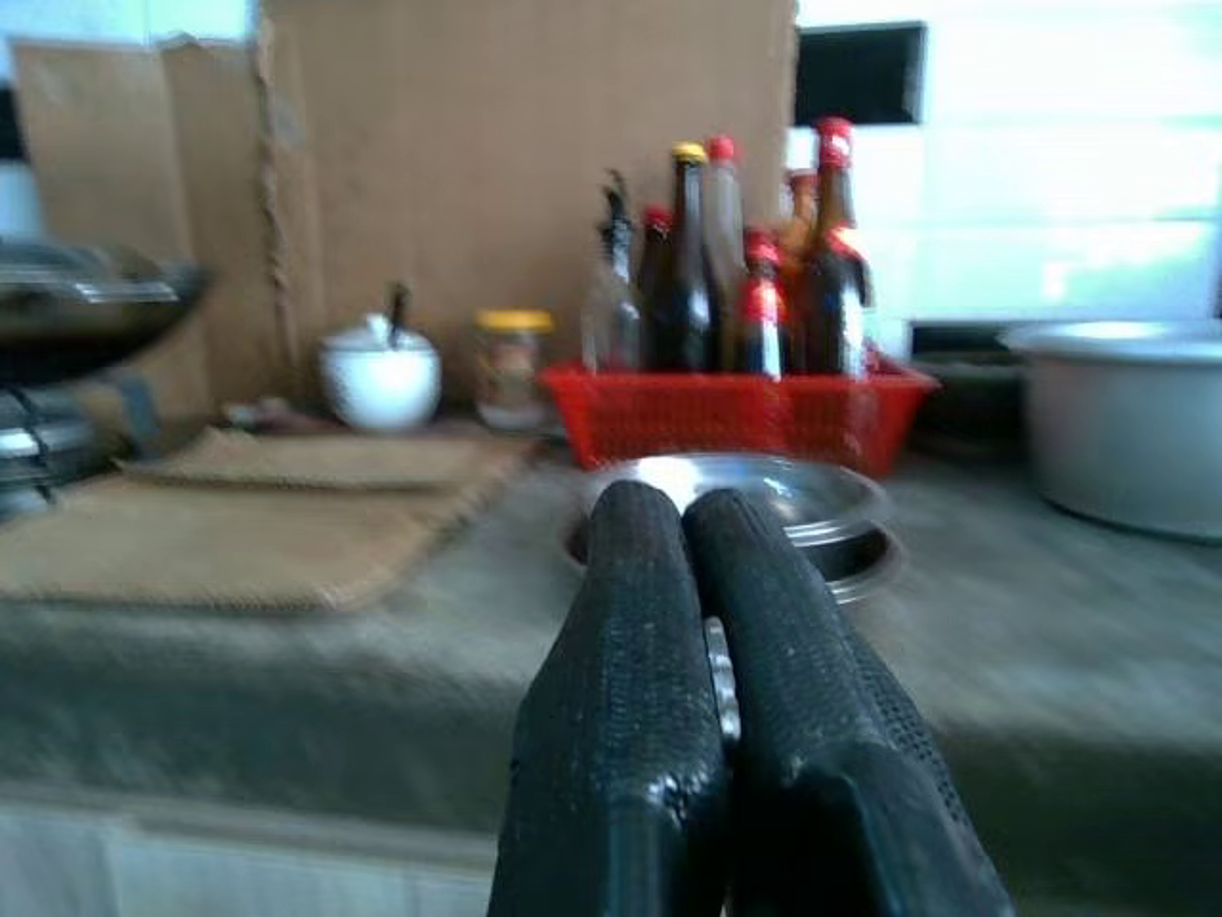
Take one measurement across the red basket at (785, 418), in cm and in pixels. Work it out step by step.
Actual size: about 27.1 cm
Edges: (565, 423), (912, 416)
Size in the image = sqrt((912 - 565)^2 + (423 - 416)^2) = 347 px
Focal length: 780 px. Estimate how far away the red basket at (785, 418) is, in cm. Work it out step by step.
Depth = focal length * actual size / size in the image = 780 * 27.1 / 347 = 60.9 cm
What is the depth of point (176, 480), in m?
0.583
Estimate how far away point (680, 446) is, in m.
0.632
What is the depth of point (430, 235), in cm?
84.3
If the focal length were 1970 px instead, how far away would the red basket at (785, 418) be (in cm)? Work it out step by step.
Depth = focal length * actual size / size in the image = 1970 * 27.1 / 347 = 153.9 cm
